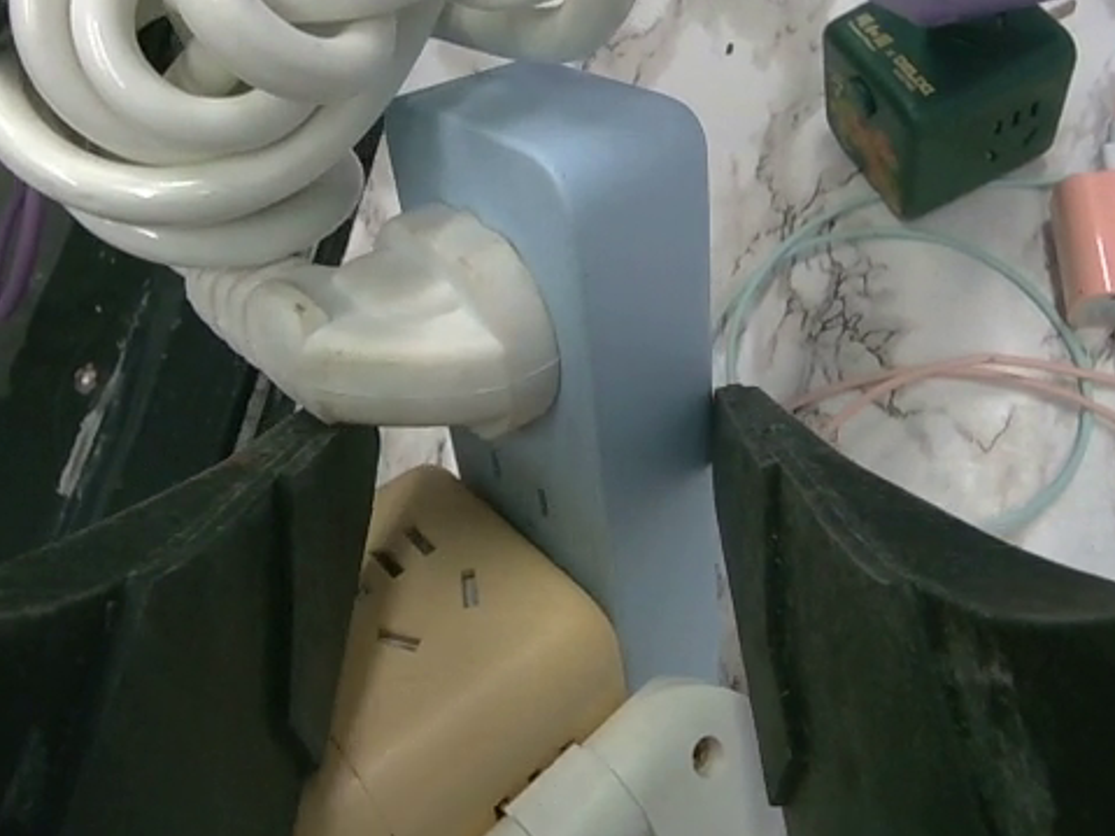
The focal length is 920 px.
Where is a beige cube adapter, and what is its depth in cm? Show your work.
Pixel: (483, 657)
Opposite edges: (348, 650), (608, 715)
Size in pixels = √((608 - 348)² + (715 - 650)²) = 268 px
Actual size ≈ 3.6 cm
Distance from the camera = focal length · actual size / size in pixels = 920 · 3.6 / 268 = 12.4 cm
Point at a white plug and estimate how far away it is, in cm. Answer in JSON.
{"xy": [669, 771], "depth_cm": 11.8}
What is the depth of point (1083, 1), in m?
0.339
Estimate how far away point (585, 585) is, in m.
0.132
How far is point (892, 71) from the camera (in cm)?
28.2
